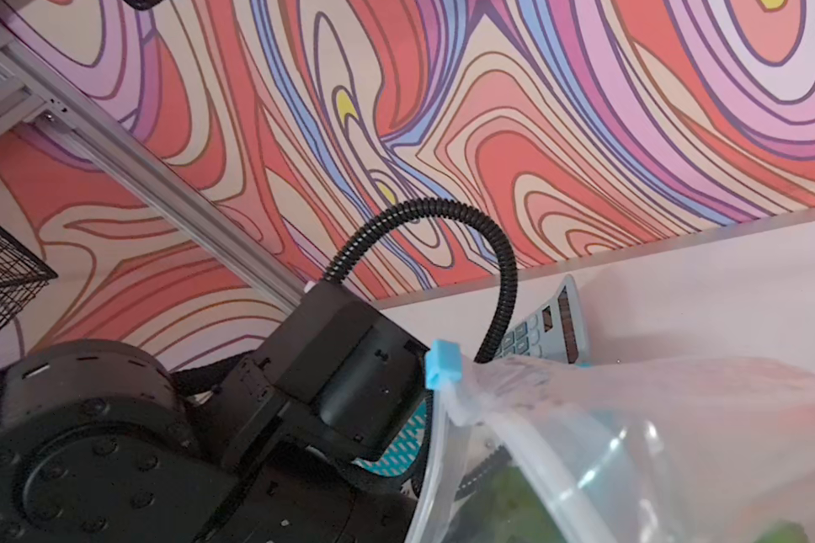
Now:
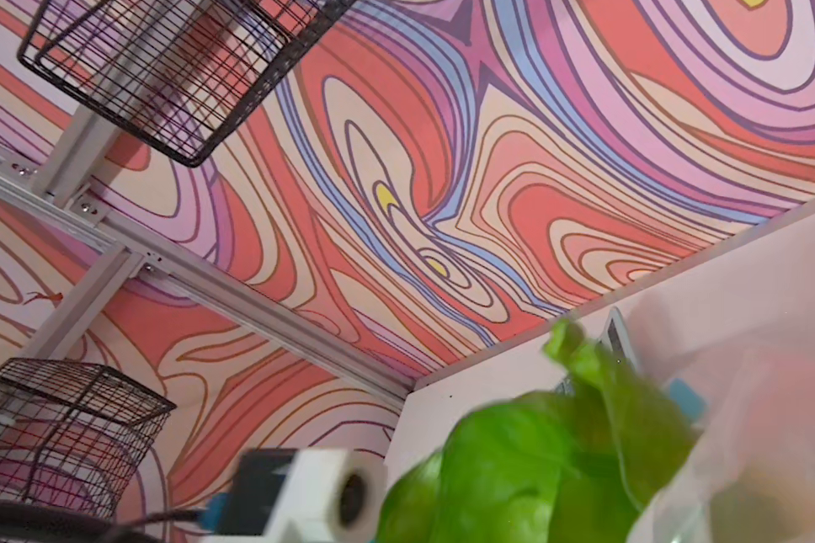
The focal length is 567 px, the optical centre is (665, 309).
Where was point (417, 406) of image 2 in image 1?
hidden
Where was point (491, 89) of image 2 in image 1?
[485, 20]
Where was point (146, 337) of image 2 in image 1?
[30, 192]
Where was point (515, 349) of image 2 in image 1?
[452, 297]
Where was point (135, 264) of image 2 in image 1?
[33, 108]
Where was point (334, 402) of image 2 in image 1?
[241, 312]
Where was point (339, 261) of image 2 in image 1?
[277, 162]
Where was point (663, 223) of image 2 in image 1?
[633, 203]
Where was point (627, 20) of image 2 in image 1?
out of view
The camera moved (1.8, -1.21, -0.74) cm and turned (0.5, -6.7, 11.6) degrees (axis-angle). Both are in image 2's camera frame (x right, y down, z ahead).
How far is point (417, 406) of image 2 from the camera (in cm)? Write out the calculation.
Same point in image 1: hidden, so can't triangulate
Depth ≈ 84.9 cm
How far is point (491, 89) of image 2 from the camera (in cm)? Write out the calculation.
Same point in image 1: (485, 20)
Lens distortion: small, but non-square pixels can throw off triangulation
Depth ≈ 53.4 cm
